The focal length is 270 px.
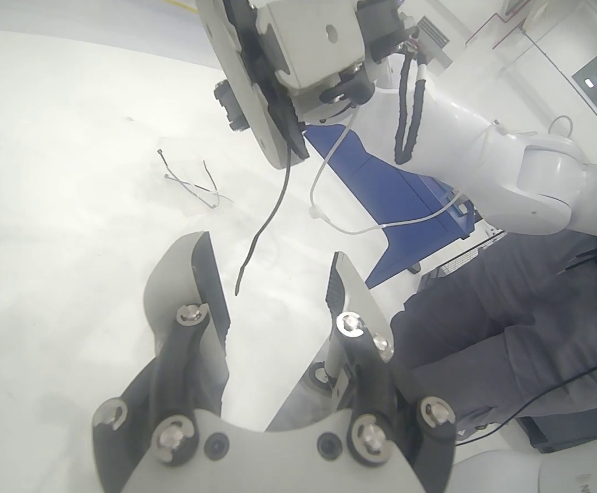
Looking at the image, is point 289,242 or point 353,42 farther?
point 289,242

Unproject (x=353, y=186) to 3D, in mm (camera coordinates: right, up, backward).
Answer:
(155, 169, -778)

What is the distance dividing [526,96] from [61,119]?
7.006m

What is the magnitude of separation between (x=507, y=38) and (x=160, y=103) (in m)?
6.959

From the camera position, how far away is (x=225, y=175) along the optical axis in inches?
16.93

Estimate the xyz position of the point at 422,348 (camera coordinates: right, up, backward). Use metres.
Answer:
(0.392, -0.323, -0.845)

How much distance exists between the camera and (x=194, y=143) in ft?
1.397

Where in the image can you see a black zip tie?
(272, 213)

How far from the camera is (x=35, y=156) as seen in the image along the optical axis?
0.811 ft

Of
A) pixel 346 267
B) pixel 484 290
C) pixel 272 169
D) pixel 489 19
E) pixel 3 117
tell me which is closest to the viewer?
pixel 346 267

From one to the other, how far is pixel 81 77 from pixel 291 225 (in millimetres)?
374

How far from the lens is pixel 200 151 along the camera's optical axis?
0.424 m

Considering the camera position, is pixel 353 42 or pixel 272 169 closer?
pixel 353 42

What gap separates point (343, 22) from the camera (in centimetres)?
8.7

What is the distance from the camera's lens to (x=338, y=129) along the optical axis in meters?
0.755

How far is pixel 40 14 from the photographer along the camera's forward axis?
131.7 centimetres

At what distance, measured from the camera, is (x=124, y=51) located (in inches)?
17.21

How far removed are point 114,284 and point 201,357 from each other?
0.212 m
